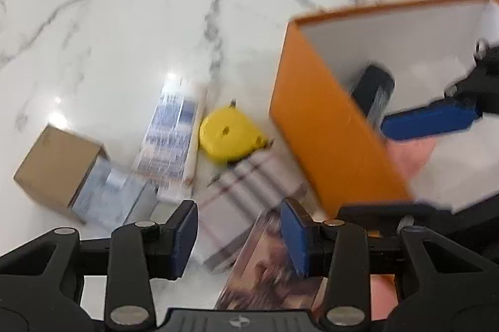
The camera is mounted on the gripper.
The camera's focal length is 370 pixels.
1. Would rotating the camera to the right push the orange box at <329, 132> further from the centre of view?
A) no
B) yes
A
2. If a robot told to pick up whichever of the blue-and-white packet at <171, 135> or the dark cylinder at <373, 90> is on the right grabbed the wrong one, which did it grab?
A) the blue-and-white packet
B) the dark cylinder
A
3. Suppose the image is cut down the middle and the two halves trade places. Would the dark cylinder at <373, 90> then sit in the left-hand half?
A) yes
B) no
A
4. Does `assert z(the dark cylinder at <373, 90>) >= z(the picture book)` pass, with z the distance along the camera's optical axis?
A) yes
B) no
A
